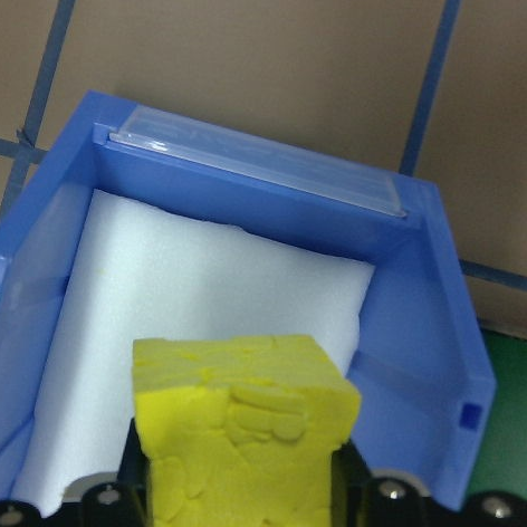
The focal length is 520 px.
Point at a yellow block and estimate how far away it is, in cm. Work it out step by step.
Pixel: (239, 425)
Endpoints: (136, 430), (351, 430)
Apparent span = 351 − 136 = 215 px
True span ≈ 5.5 cm
Distance = focal length × true span ÷ apparent span = 520 × 5.5 ÷ 215 = 13.3 cm
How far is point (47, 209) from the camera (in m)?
0.218
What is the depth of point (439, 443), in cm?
20.4
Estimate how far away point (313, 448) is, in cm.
13.3
